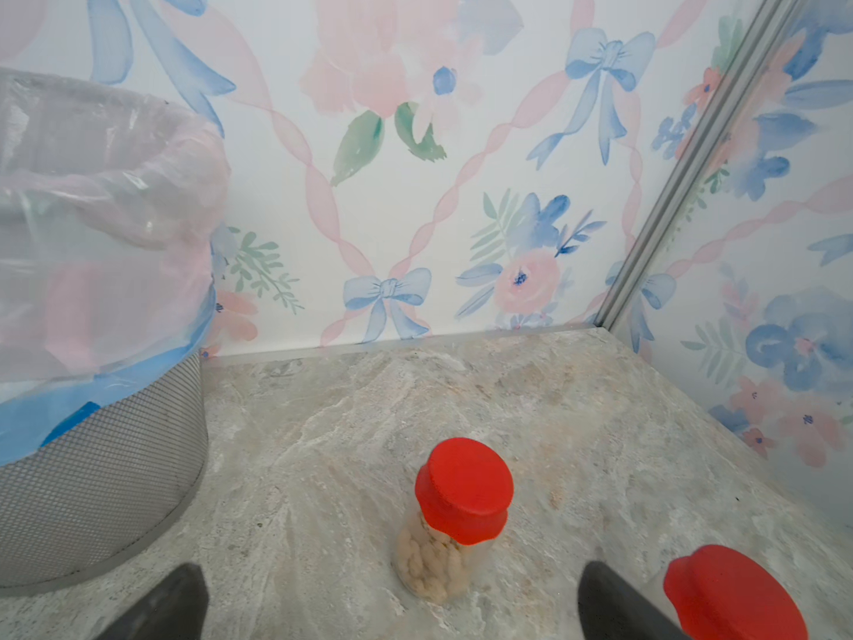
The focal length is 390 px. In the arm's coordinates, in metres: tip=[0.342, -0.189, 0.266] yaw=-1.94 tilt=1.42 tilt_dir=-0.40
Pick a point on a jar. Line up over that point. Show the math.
Jar: at (454, 525)
Where the gripper would land: below the picture
Gap right in the picture ≈ 0.066 m
Gap up in the picture ≈ 0.106 m
Picture right, in the arm's axes = (cos(yaw), sin(yaw)) = (cos(-1.94), sin(-1.94)) = (-0.361, -0.933)
Picture up, in the arm's axes = (-sin(yaw), cos(yaw)) = (0.933, -0.361)
Move = gap right · picture right + gap up · picture up = 0.066 · (-0.361, -0.933) + 0.106 · (0.933, -0.361) = (0.075, -0.100) m
New position = tip + move = (0.342, -0.189) + (0.075, -0.100) = (0.417, -0.289) m
Length of the move = √(0.075² + (-0.100)²) = 0.125 m
Lined up already (within 0.02 m)? 0.125 ≥ 0.02, so no
